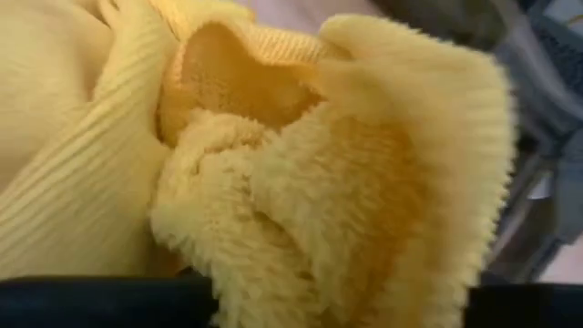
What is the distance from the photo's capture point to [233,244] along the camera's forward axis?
0.213ft

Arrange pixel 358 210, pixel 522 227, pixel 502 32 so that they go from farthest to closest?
pixel 522 227 → pixel 502 32 → pixel 358 210

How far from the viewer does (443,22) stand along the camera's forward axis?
161 millimetres

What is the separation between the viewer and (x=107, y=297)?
0.035 metres

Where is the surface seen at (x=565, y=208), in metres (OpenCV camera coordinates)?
(0.183, 0.029, 0.197)

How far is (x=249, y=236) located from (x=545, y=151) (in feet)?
0.694

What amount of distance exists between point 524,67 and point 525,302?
0.179m

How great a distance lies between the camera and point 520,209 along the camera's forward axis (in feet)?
0.643

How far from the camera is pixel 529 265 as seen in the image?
20.4 cm

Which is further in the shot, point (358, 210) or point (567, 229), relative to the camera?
point (567, 229)

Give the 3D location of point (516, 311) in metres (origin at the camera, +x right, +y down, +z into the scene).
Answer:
(0.030, 0.020, 0.040)

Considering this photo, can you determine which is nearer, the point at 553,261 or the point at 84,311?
the point at 84,311

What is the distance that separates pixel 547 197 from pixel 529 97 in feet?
0.234

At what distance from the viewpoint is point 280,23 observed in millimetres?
150

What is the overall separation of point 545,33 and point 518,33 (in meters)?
0.017

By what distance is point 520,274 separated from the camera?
205mm

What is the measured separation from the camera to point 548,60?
16.7 cm

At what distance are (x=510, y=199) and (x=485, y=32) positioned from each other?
10.9 cm

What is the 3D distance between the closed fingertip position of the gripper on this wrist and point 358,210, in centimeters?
4.6

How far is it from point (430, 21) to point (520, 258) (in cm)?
17.2

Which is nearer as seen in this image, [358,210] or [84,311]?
[84,311]

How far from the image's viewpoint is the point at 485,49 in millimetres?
161

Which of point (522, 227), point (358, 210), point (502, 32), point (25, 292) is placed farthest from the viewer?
point (522, 227)

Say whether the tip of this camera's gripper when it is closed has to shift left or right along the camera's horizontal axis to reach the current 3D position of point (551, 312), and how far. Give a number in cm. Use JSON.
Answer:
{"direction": "right", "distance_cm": 2.1}

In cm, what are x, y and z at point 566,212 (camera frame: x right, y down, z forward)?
(18.4, 3.2, 19.8)

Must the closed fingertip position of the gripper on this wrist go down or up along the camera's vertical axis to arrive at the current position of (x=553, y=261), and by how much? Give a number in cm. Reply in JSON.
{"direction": "down", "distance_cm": 4.8}

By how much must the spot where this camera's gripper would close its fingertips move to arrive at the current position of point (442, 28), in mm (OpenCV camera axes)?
(71, -94, 53)
